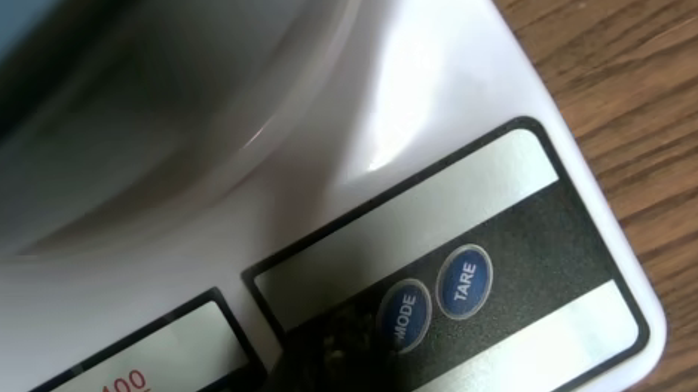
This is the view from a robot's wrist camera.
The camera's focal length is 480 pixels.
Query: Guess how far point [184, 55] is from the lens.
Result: Looks like 95 mm.
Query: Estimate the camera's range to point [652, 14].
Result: Roughly 122 mm.
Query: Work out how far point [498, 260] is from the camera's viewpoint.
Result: The camera is 100 mm from point [498, 260].
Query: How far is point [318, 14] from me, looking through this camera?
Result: Roughly 98 mm.
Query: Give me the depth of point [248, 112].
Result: I'd estimate 98 mm.
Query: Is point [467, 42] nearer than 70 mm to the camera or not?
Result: No.
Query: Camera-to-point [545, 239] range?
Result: Estimated at 101 mm.
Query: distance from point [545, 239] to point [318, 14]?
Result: Estimated: 65 mm.
